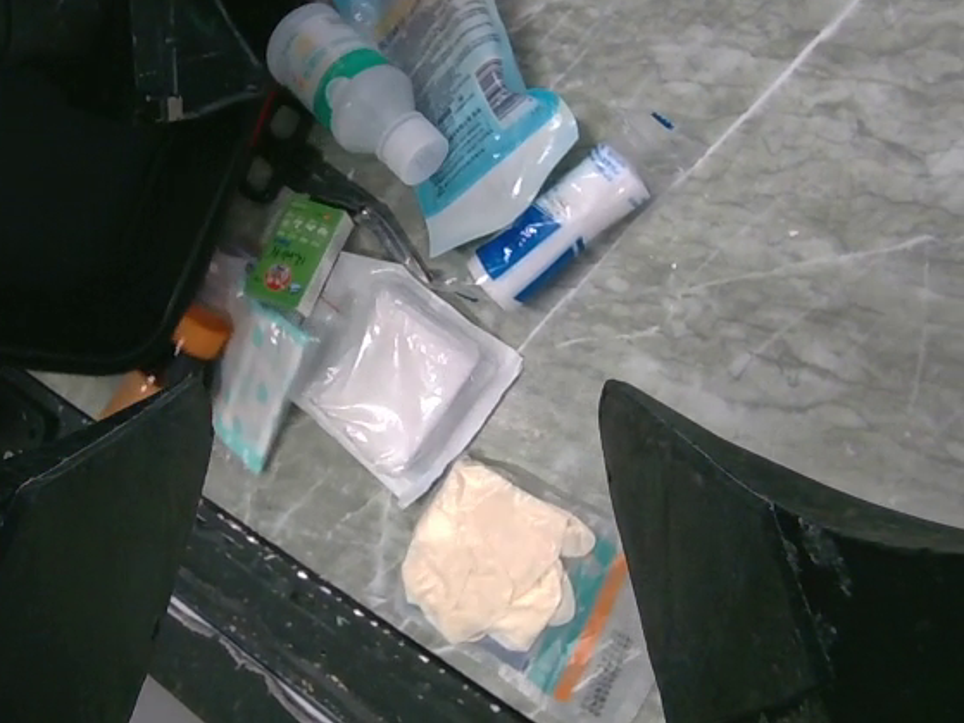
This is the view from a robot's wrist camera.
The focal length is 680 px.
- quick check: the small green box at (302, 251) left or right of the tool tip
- left
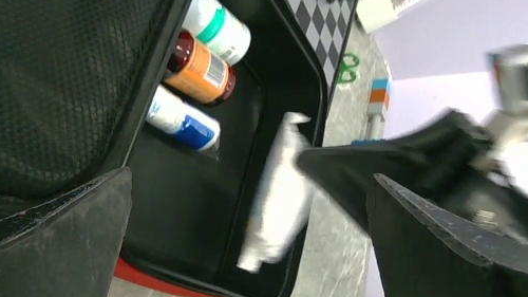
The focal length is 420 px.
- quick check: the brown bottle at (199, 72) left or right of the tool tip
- left
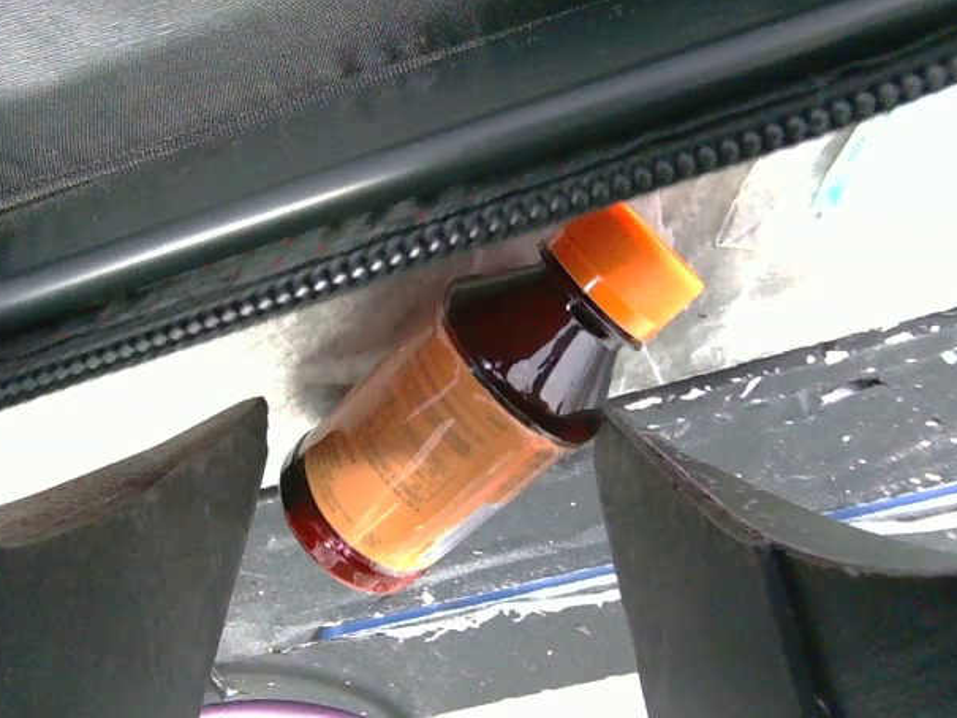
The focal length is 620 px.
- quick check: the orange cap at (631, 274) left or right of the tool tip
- right
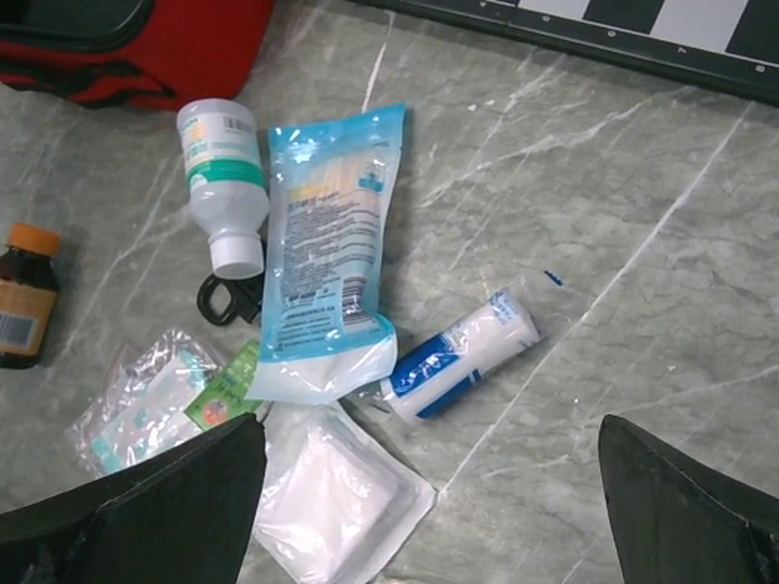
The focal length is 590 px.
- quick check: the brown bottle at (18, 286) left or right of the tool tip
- left
